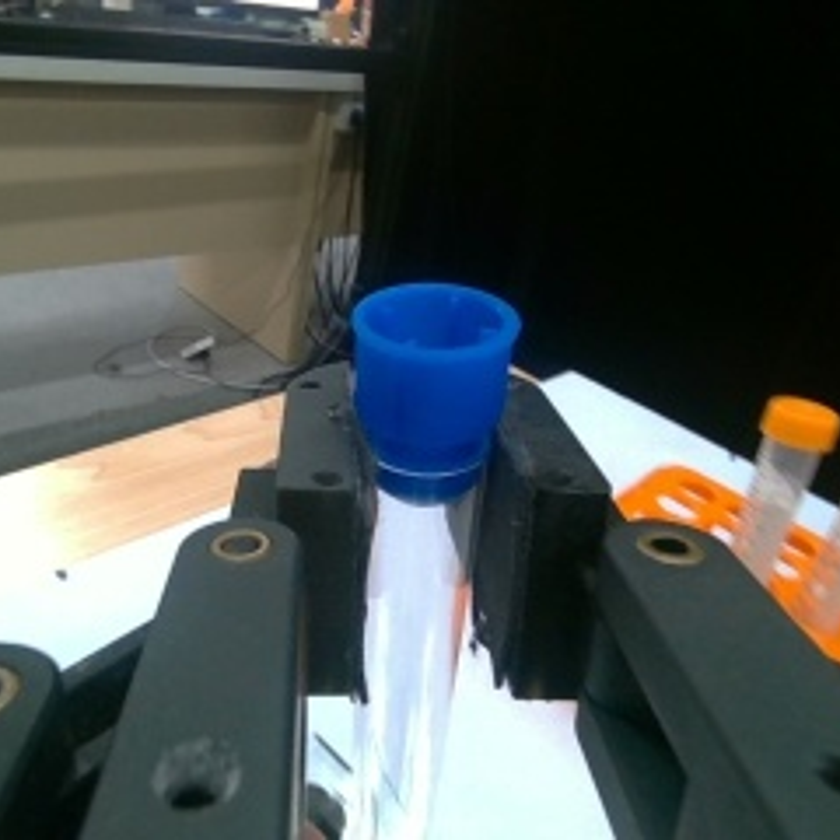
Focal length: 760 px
To guard the blue cap @ column 435, row 327 against a sideways collision with the orange-capped tube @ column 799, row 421, on which side of the blue cap @ column 435, row 327 should a bumper go, right or left?
Right.
Knock the orange-capped tube into the blue cap @ column 435, row 327: which way does the blue cap @ column 435, row 327 go on camera, left or right?
Left.
